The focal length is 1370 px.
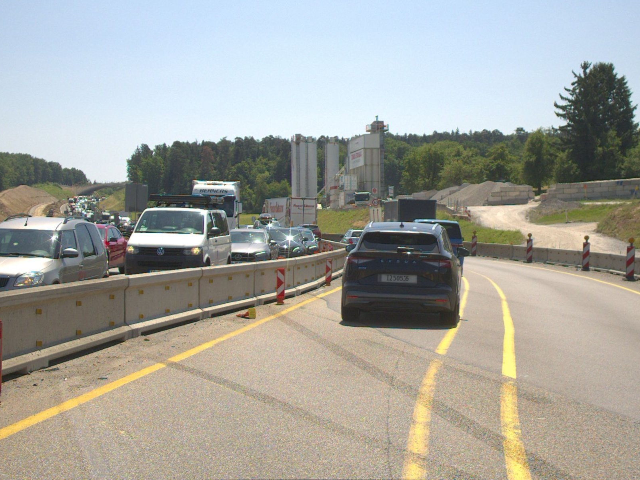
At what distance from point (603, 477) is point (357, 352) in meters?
8.03

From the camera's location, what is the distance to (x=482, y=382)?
44.0 ft

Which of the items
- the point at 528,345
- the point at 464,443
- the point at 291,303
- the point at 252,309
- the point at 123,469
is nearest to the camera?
the point at 123,469

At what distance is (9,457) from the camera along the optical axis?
875 centimetres

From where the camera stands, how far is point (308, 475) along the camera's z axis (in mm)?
8280

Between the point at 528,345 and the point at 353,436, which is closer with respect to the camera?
the point at 353,436

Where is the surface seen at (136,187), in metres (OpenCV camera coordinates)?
(-10.37, -2.96, 77.51)

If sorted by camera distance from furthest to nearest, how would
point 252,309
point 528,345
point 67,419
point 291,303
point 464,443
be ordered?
point 291,303 → point 252,309 → point 528,345 → point 67,419 → point 464,443

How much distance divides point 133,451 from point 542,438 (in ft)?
9.73

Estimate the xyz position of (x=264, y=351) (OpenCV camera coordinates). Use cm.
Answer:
(-66, 131, 1626)

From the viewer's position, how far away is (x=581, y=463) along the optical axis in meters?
8.87

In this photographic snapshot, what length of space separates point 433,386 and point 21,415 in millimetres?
4113

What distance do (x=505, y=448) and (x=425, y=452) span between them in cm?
63

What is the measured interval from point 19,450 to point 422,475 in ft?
8.76

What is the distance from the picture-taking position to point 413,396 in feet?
40.0

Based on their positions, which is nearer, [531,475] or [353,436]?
[531,475]

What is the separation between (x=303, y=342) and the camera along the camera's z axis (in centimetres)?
1756

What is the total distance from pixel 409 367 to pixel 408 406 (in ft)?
10.7

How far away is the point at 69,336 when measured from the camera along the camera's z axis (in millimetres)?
14737

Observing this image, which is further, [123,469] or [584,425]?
[584,425]

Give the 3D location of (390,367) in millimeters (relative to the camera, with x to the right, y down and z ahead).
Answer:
(761, 1365, 14827)

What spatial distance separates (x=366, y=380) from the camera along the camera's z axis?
13372mm

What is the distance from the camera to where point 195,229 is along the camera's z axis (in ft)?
104
